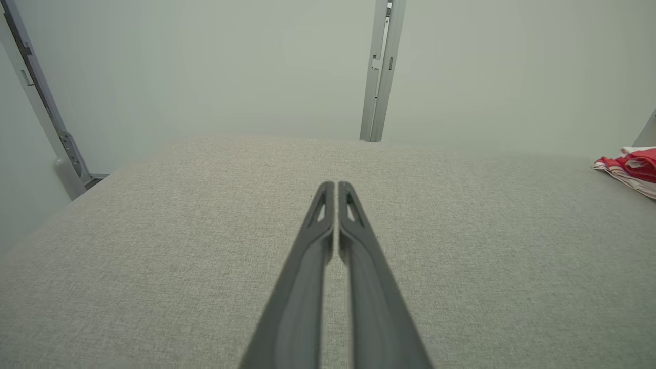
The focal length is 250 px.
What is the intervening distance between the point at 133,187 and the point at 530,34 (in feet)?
3.263

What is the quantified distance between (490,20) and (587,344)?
0.770 metres

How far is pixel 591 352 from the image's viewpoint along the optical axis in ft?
0.603

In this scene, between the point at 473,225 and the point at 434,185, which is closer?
the point at 473,225

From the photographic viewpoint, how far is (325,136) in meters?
0.836

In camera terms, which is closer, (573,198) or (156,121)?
(573,198)

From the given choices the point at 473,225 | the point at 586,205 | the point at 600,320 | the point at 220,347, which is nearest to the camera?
the point at 220,347

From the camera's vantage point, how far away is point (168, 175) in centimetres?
36.5

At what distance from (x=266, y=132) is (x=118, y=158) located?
55.7 cm

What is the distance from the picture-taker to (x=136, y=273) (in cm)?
22.3

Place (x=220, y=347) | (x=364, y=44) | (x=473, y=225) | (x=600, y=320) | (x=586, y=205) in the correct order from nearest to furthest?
1. (x=220, y=347)
2. (x=600, y=320)
3. (x=473, y=225)
4. (x=586, y=205)
5. (x=364, y=44)

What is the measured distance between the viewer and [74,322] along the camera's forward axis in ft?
0.610

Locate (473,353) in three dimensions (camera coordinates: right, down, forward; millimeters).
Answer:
(111, 136, 184)

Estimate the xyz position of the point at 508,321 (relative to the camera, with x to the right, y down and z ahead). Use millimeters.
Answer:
(151, 123, 202)

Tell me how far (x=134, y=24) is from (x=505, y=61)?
106.0 centimetres

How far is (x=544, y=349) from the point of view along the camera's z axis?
0.186 m

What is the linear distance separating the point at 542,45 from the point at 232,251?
3.121 feet

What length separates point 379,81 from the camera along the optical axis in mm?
748

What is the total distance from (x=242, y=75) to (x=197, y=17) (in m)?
0.180

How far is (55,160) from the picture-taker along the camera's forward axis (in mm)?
616

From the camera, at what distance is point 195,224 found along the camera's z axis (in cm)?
27.6

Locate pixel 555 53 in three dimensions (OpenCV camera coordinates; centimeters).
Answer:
(66.5, -35.9, 69.7)
